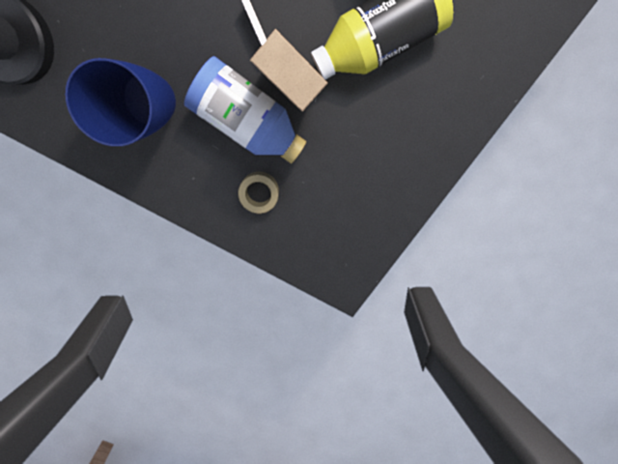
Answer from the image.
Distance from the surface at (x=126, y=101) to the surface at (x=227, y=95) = 136 mm
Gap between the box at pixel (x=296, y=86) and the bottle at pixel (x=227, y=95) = 15 mm
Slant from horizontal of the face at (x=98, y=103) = 86°
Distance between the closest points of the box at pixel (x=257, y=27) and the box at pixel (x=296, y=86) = 5 mm
